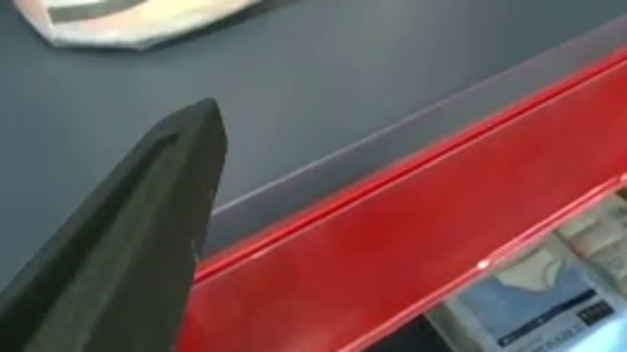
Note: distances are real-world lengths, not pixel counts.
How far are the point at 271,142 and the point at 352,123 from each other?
0.85 inches

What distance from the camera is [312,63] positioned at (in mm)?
233

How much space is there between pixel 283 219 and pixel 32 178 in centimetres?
6.6

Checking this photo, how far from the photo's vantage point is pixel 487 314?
60.0 centimetres

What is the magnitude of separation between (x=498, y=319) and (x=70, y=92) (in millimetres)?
433

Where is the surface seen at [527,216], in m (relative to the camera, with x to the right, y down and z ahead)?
(0.062, 0.012, 0.222)

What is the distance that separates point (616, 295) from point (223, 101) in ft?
1.53

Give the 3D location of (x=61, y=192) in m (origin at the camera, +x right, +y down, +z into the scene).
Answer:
(-0.060, 0.004, 0.210)

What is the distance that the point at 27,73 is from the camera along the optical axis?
0.821ft

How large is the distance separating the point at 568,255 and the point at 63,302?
1.937 ft

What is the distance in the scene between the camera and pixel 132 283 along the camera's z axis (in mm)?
99

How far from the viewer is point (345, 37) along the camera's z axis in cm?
24.1

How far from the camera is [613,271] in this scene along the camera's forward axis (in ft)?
2.00

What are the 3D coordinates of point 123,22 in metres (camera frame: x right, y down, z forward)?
(-0.053, -0.045, 0.244)

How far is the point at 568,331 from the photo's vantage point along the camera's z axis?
57.5cm

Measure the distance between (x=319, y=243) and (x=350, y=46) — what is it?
6.7cm

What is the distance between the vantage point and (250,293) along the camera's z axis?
7.70 inches

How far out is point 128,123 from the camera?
227mm
